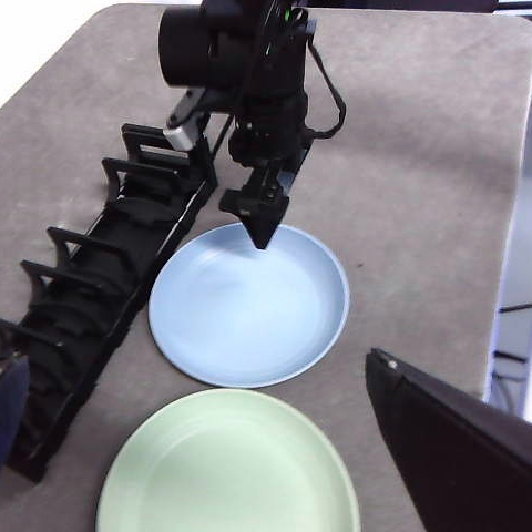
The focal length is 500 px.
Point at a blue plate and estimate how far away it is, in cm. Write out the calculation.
Pixel: (245, 316)
Edges: (149, 305), (348, 305)
Size in pixels = 348 - 149 = 199 px
Actual size ≈ 20.4 cm
Distance = focal length * actual size / size in pixels = 500 * 20.4 / 199 = 51.3 cm
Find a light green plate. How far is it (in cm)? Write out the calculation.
Pixel: (225, 460)
Edges: (115, 460), (340, 460)
Size in pixels = 340 - 115 = 225 px
Actual size ≈ 18.7 cm
Distance = focal length * actual size / size in pixels = 500 * 18.7 / 225 = 41.6 cm
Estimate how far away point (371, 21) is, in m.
0.796
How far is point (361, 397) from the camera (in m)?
0.447
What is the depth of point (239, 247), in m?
0.574
